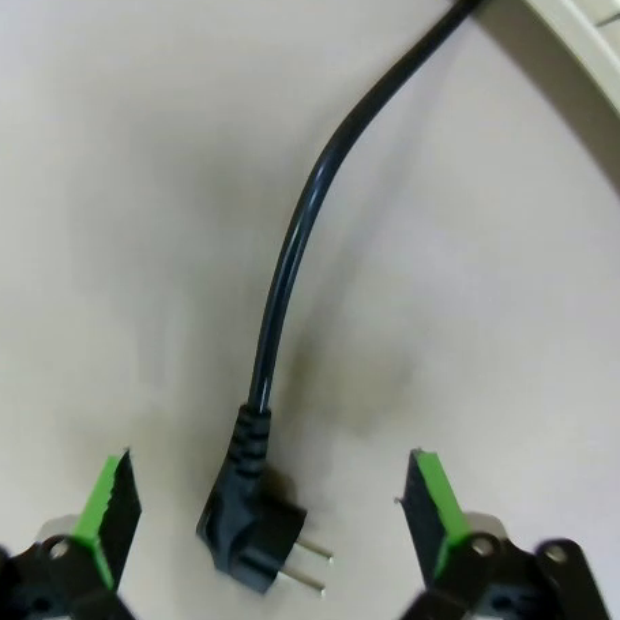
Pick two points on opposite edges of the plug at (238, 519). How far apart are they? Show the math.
Actual size ≈ 3.3 cm
Endpoints: (200, 537), (284, 500)
Size in the image = √((284 − 200)² + (537 − 500)²) = 92 px
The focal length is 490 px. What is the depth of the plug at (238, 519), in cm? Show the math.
Distance from the camera = focal length × actual size ÷ size in the image = 490 × 3.3 ÷ 92 = 17.6 cm
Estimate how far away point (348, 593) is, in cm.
19.8
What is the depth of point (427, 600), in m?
0.07
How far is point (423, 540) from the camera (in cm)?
11.3
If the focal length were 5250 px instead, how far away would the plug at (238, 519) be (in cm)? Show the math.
Distance from the camera = focal length × actual size ÷ size in the image = 5250 × 3.3 ÷ 92 = 188.3 cm
